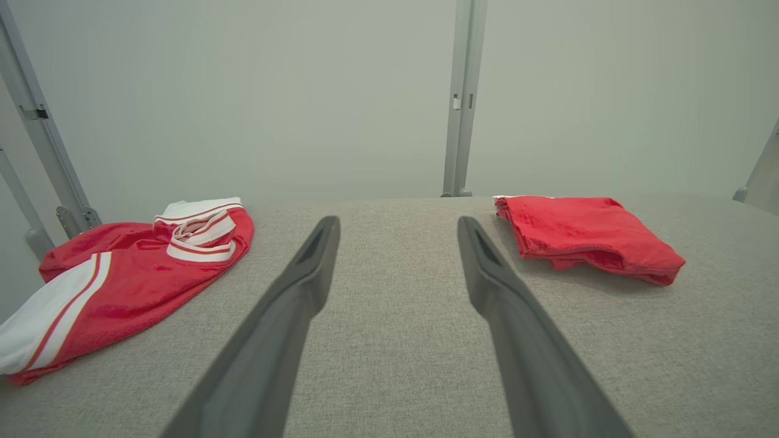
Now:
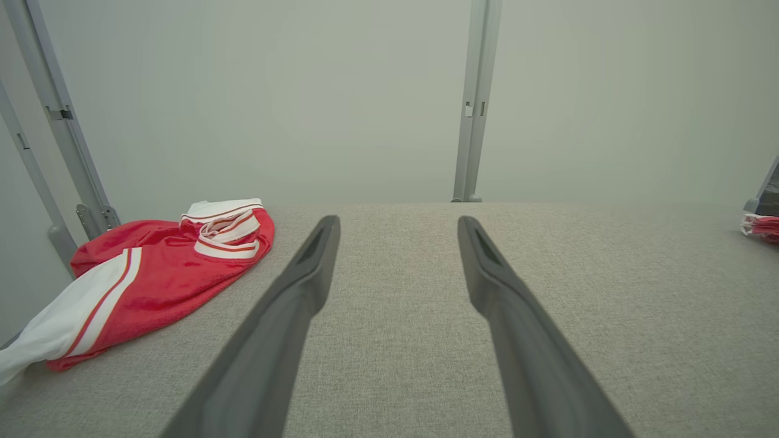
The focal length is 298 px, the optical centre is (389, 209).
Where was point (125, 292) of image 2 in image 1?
[91, 300]
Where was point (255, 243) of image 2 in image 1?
[231, 245]
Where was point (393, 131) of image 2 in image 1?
[380, 125]
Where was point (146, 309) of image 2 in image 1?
[112, 318]
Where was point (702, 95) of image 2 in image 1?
[691, 85]
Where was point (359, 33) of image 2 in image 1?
[342, 24]
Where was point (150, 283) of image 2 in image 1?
[117, 289]
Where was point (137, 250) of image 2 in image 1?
[107, 255]
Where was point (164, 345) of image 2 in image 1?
[131, 355]
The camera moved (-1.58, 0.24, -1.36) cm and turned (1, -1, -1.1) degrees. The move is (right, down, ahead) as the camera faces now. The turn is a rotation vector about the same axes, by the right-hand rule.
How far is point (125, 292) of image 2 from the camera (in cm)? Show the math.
Match in image 1: (91, 300)
Lens distortion: too large to triangulate
Depth ≈ 26.2 cm
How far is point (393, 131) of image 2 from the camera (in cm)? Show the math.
Match in image 1: (380, 125)
Lens distortion: small
Corrected for the turn = (380, 125) rotated by (-1, 1, 1.1) degrees = (387, 131)
Disparity in x = 387 − 393 = -6 px, too small to triangulate
Depth ≈ 77.6 cm
